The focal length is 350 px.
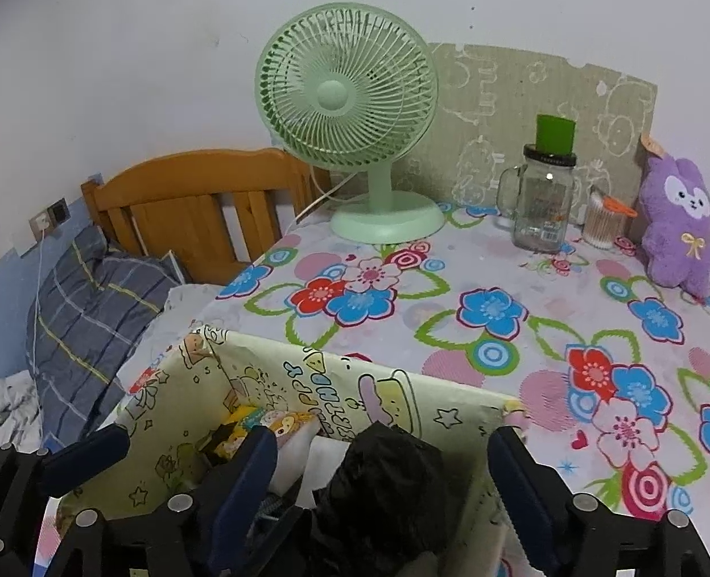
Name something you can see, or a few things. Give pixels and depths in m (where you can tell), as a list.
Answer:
- table (527, 315): 0.330 m
- glass mug (544, 201)
- purple plush toy (680, 218)
- green desk fan (350, 122): 0.358 m

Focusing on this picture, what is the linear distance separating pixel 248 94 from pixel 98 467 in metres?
0.686

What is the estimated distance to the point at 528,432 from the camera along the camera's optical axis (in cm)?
22.2

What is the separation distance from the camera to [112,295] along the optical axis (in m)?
0.762

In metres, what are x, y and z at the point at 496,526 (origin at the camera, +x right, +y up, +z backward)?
(0.049, -0.082, -0.095)

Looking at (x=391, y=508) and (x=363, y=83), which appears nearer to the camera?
(x=391, y=508)

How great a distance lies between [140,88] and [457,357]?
95.9 centimetres

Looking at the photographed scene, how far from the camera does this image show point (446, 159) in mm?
557

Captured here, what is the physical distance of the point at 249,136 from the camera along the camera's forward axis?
2.167ft

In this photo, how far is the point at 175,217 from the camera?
2.756 ft

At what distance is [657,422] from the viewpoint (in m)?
0.199

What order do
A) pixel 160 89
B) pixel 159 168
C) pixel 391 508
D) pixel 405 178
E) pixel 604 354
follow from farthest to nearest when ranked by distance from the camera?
pixel 159 168
pixel 160 89
pixel 405 178
pixel 604 354
pixel 391 508

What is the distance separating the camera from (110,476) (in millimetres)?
135

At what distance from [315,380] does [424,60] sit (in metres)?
0.333

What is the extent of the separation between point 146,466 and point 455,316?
29.8 cm

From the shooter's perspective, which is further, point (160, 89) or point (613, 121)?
point (160, 89)

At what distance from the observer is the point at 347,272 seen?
0.429 m

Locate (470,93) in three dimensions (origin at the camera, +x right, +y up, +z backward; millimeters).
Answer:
(174, 320, -477)
